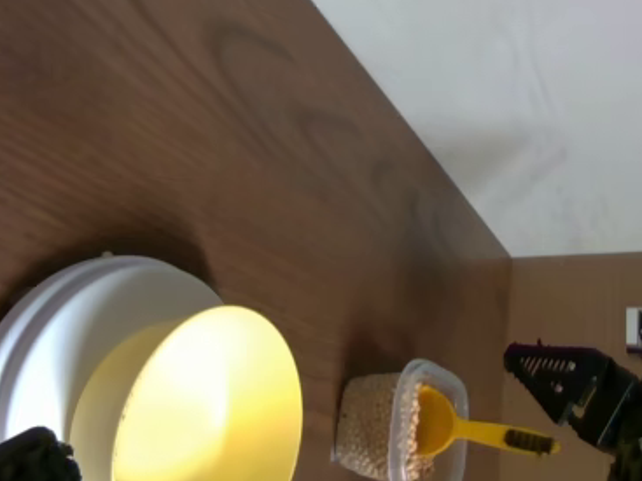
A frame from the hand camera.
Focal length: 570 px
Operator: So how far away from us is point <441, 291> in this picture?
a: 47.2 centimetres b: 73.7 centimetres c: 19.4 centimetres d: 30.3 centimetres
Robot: b
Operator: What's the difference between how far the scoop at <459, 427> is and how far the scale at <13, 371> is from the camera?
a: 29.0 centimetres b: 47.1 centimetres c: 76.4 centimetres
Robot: a
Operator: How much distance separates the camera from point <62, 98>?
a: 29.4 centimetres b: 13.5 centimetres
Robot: a
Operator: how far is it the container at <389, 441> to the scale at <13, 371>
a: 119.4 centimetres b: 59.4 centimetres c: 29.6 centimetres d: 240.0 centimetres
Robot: c
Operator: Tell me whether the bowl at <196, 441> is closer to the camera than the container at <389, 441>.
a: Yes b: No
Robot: a
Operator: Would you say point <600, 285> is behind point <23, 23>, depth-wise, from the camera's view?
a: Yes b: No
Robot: a
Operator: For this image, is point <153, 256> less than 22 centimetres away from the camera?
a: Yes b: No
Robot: b
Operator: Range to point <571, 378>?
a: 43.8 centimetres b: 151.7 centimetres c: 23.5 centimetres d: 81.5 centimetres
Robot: a
